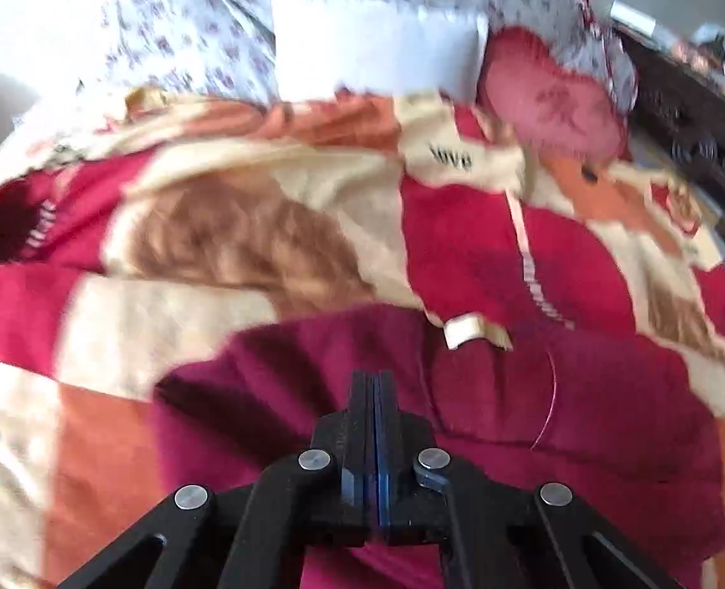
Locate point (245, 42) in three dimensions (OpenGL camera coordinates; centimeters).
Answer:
(-21.6, 45.9, -58.8)

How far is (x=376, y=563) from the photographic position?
6.15 inches

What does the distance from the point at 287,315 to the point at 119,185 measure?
19.8cm

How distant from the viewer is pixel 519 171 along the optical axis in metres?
0.41

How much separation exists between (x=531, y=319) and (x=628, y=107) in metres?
0.94

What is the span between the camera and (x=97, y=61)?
55.8 centimetres

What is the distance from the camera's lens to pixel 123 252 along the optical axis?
9.97 inches

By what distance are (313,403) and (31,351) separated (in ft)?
0.63

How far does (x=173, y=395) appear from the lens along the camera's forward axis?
169 millimetres

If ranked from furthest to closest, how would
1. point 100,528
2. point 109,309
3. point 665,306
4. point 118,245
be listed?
point 665,306
point 118,245
point 109,309
point 100,528

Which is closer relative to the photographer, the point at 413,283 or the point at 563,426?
the point at 563,426

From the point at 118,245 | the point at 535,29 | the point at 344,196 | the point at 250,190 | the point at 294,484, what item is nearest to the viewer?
the point at 294,484

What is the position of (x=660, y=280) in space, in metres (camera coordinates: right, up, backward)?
(0.397, 0.018, -0.413)

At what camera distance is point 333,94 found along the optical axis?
0.58m

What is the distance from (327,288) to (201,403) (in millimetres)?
127

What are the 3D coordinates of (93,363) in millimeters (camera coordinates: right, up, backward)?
(-161, -42, -193)

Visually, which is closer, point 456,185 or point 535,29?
point 456,185

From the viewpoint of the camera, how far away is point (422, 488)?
3.02 inches

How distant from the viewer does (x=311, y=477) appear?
0.248 feet

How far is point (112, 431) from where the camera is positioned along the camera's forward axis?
187 millimetres

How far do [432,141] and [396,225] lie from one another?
14.5 centimetres

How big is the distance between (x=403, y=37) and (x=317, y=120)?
0.33 m

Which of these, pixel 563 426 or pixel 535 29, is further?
pixel 535 29
